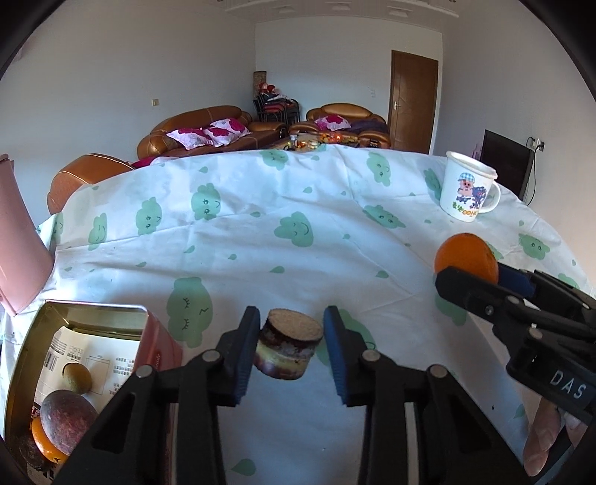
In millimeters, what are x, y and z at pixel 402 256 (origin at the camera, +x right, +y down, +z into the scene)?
(115, 2, 217)

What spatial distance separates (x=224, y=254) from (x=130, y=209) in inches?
7.50

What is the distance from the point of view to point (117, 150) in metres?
1.71

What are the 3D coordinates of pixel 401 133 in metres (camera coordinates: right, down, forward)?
(2.027, -2.247, 3.414)

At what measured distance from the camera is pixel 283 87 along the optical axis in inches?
138.47

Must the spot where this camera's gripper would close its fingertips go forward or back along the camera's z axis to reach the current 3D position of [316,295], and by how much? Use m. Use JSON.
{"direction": "forward", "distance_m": 0.058}

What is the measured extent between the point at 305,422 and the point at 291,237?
0.19 metres

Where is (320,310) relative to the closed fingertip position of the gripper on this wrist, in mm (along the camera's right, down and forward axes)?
(24, 9, 47)

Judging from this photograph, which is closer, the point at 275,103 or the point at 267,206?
the point at 267,206

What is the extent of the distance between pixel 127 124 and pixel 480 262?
285.3 cm

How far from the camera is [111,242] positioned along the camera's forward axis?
25.3 centimetres

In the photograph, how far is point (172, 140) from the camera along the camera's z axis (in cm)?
194.6

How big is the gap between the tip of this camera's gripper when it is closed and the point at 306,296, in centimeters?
6.0

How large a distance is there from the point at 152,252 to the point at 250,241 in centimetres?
12.2

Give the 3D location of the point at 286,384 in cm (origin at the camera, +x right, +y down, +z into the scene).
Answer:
(-0.3, 8.3, 13.0)

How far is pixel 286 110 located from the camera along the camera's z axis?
3.37 metres

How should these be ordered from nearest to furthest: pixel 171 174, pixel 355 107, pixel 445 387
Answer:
pixel 445 387 < pixel 171 174 < pixel 355 107

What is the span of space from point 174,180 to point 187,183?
0.03 meters

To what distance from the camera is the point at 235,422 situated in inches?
4.27

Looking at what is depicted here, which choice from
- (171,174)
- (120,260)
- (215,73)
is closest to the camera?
(120,260)

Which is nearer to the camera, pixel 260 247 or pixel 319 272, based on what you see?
pixel 319 272

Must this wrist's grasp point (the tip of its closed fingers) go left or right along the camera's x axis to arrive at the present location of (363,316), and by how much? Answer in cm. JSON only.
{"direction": "right", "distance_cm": 5.7}

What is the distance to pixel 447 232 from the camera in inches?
10.51

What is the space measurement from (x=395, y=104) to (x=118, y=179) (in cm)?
440.8

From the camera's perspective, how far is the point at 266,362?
0.349ft

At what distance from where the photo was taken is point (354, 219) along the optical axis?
272 millimetres

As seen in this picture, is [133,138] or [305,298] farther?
[133,138]
